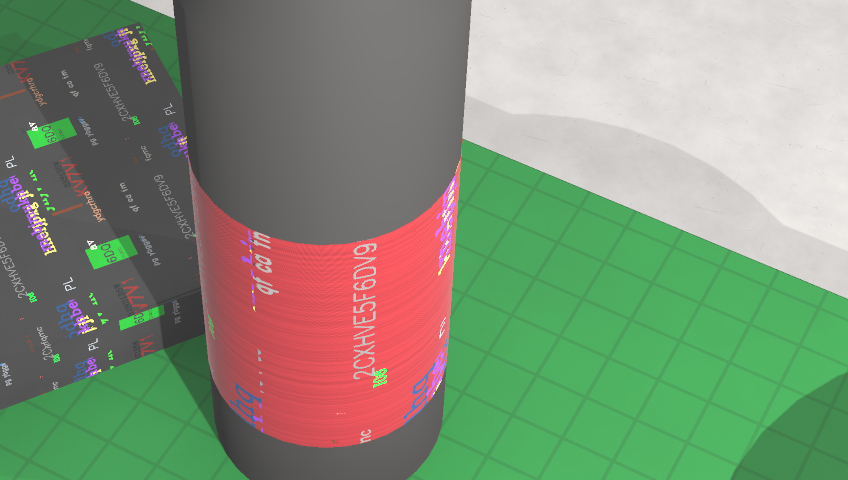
In this picture, how far from the camera is pixel x=218, y=476? Round it.
Answer:
71cm
In this photo, does pixel x=593, y=387 lie less than 40cm from the point the shot was taken from?
Answer:
nope
Estimate the camera's range to pixel x=436, y=422. Round it.
Answer:
71cm
Quick one: depth of pixel x=5, y=424? Round it.
Answer:
73cm
Length of the straight line joining pixel x=301, y=343 and pixel x=336, y=427? Round it.
Answer:
5cm
How far is pixel x=436, y=422 to pixel x=593, y=387? Round it.
Answer:
7cm
depth of pixel x=282, y=442
Round it.
Answer:
68cm
How distant is pixel x=282, y=442 from pixel x=218, y=476? Round it.
Answer:
5cm
